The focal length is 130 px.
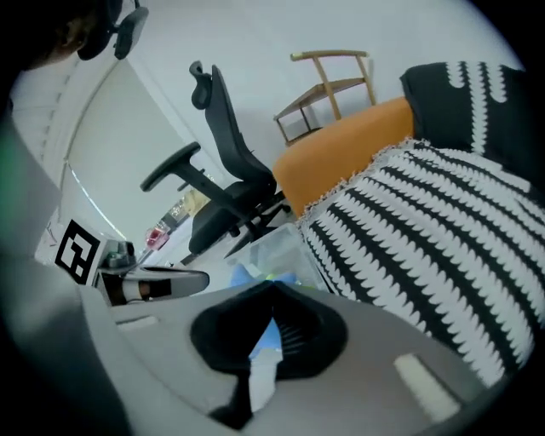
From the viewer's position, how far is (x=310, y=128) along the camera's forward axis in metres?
0.970

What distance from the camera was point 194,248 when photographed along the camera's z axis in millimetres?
597

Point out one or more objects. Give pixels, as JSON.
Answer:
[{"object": "star", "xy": [240, 276]}]

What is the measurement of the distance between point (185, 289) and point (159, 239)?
1938mm

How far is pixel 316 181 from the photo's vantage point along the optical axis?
34.5 centimetres

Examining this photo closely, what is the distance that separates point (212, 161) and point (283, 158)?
0.970 m

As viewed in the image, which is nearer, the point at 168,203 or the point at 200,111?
the point at 200,111

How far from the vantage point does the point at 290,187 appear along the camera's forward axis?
0.351 metres

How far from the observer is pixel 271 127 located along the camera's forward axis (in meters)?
0.963

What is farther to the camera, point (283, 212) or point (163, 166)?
point (283, 212)

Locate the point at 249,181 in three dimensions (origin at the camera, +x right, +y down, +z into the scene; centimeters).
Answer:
(-12.1, -20.2, 68.1)

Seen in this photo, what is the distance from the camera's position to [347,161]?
321 mm

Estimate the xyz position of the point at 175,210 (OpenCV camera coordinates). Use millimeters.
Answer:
(-1260, -107, 1459)

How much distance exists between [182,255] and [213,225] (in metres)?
1.413

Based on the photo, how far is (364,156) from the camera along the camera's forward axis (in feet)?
1.036

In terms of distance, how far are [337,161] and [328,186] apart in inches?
3.05

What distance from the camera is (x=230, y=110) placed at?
1.518 ft

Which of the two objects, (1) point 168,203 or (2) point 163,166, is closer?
(2) point 163,166
